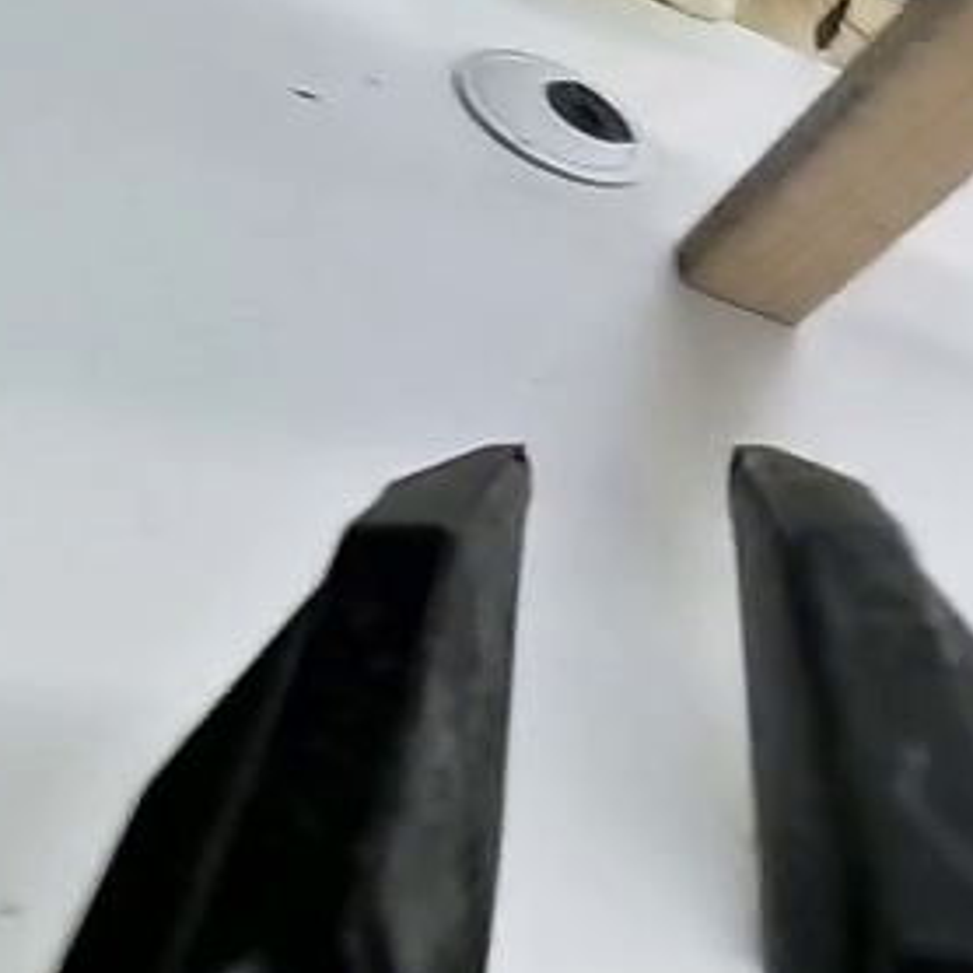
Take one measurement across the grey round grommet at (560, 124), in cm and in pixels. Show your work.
Real size ~ 5.8 cm
Edges: (463, 60), (638, 176)
Apparent size = sqrt((638 - 463)**2 + (176 - 60)**2) = 210 px
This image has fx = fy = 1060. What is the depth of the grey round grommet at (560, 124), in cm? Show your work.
Distance = focal length * real size / apparent size = 1060 * 5.8 / 210 = 29.3 cm
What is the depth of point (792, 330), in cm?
27.9
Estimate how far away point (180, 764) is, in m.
0.062
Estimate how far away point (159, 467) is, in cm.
16.2
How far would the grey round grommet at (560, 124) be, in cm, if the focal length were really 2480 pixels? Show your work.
Distance = focal length * real size / apparent size = 2480 * 5.8 / 210 = 68.5 cm
